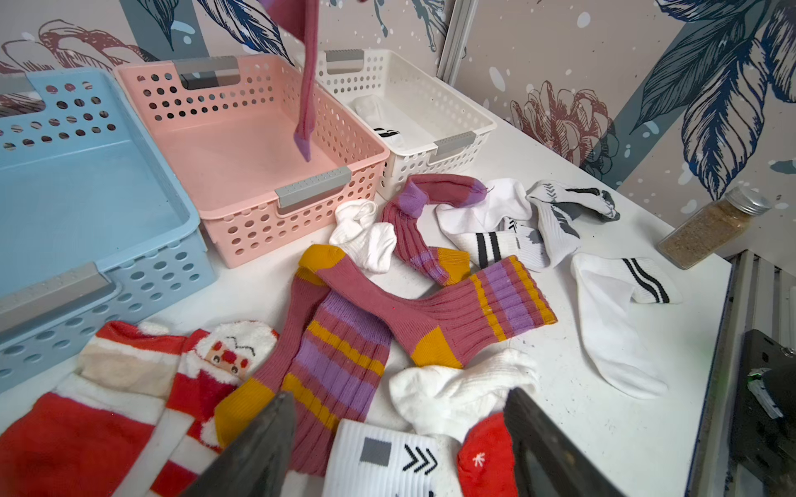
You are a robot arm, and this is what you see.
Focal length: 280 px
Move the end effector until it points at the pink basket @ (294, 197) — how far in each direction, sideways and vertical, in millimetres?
left by 96 millimeters / up by 4 millimeters
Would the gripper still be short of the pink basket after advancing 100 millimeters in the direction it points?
yes
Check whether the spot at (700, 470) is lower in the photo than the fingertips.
yes
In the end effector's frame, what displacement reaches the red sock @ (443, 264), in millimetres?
right by 55 millimeters / down by 80 millimeters / forward by 217 millimeters
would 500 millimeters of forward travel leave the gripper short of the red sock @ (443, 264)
no
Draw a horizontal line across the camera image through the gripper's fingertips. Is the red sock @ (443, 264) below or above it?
above
